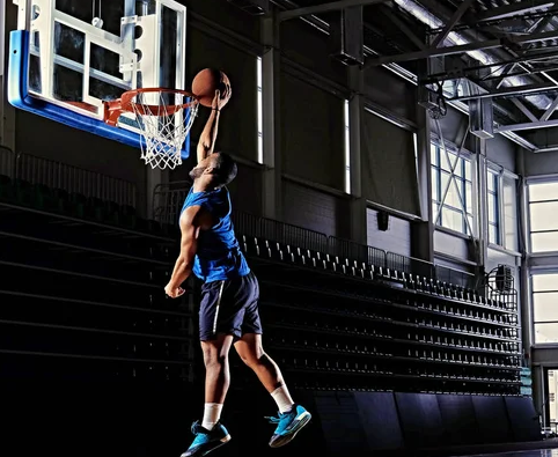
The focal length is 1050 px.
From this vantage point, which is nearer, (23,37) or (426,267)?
(23,37)

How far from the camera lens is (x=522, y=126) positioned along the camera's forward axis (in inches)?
1101

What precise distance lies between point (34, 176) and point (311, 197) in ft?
26.4

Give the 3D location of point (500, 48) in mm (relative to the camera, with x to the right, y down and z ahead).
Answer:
(5165, -4209, 24571)

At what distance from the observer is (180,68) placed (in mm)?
11145

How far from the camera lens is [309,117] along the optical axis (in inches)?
844

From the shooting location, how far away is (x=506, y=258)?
31.0 metres

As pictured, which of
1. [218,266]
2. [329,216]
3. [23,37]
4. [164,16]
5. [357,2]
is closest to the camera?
[218,266]

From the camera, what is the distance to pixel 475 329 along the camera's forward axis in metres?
25.5

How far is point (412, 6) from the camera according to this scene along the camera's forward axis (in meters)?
21.8

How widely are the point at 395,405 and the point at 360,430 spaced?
7.42ft

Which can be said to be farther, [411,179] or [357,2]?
[411,179]

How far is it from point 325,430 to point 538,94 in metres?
15.3

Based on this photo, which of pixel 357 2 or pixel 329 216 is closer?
pixel 357 2

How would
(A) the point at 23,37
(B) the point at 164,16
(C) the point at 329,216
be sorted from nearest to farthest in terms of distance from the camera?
(A) the point at 23,37, (B) the point at 164,16, (C) the point at 329,216

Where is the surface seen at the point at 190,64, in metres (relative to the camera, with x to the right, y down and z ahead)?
(-1.51, -2.81, 17.86)

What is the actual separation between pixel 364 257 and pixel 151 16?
1172 cm

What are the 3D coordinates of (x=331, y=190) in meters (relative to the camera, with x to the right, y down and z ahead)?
(1.09, -0.79, 21.74)

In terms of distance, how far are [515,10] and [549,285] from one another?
1176 centimetres

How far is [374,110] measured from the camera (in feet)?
78.1

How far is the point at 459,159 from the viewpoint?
93.5 feet

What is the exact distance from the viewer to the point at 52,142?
14809 mm

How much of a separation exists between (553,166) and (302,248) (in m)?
14.9
